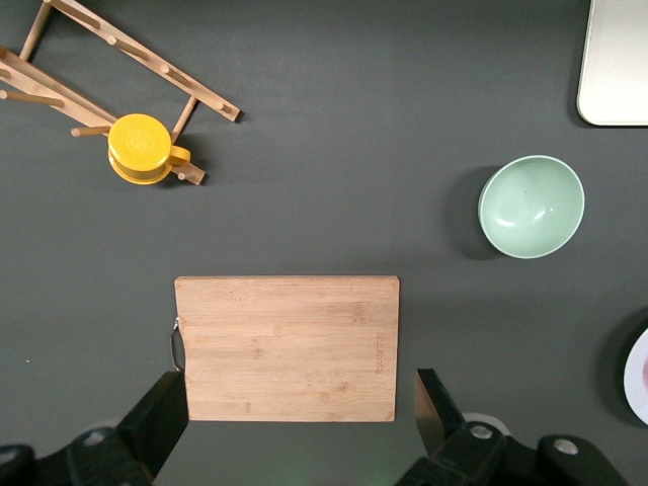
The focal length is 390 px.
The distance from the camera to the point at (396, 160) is 22 in.
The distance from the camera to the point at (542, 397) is 24 in.
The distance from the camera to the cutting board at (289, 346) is 23 in.
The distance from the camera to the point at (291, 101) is 21 in.
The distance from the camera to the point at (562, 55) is 20 in.
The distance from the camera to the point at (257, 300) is 23 in.
